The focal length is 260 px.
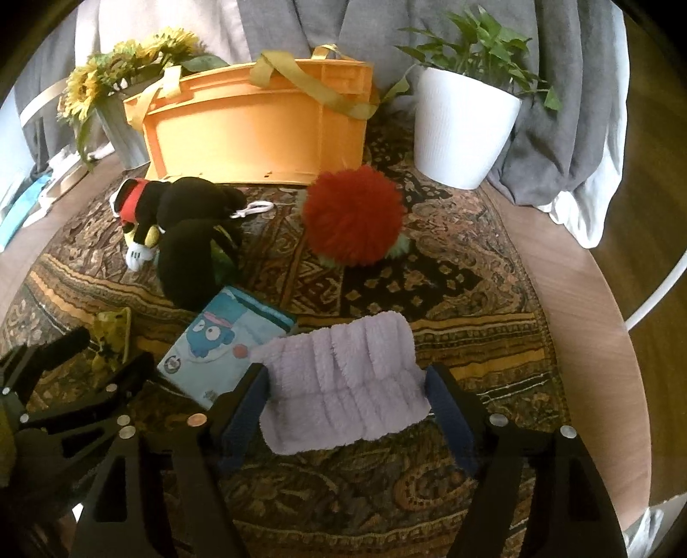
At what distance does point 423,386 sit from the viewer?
4.33 inches

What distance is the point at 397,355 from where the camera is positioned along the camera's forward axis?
11.4cm

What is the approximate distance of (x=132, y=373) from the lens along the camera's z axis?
0.111 m

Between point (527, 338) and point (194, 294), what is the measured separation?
0.243 meters

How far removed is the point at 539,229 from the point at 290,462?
393 mm

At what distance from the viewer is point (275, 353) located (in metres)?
0.114

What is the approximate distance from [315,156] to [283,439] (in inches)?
10.04

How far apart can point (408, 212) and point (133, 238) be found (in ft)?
0.873

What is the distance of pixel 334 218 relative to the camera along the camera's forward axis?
0.174 metres

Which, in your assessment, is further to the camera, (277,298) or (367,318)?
(277,298)

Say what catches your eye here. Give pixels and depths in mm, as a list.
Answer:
- light blue cartoon pack (223, 348): 126 mm
- red pompom (354, 215): 171 mm
- white planter (464, 120): 239 mm
- round wooden table (571, 301): 214 mm
- fluffy lilac cloth (344, 386): 108 mm

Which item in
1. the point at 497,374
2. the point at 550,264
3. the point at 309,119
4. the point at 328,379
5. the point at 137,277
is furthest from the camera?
the point at 550,264

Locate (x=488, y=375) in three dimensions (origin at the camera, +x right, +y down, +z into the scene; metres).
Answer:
(0.097, 0.055, 0.158)

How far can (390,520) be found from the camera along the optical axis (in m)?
0.100

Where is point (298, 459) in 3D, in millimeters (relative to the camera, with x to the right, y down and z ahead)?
(-26, 88, 120)

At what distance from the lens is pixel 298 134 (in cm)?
22.9

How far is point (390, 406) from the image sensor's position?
105 millimetres
